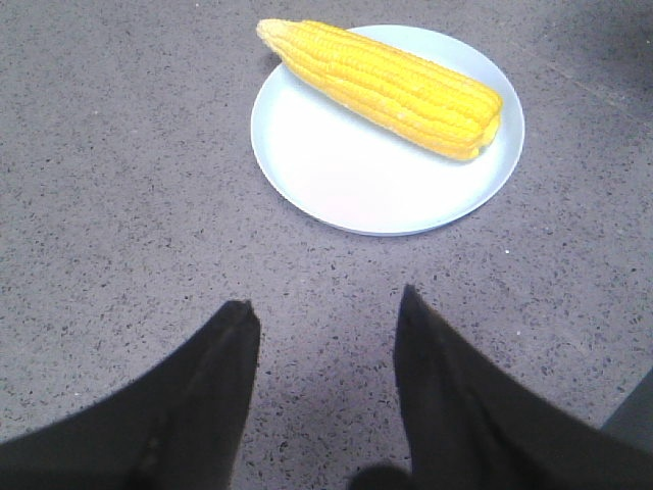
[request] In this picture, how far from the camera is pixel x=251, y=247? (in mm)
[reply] 318
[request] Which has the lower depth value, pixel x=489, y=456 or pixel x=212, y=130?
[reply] pixel x=489, y=456
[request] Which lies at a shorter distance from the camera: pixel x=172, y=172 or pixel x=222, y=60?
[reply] pixel x=172, y=172
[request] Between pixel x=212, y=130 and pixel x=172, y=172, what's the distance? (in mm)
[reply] 44
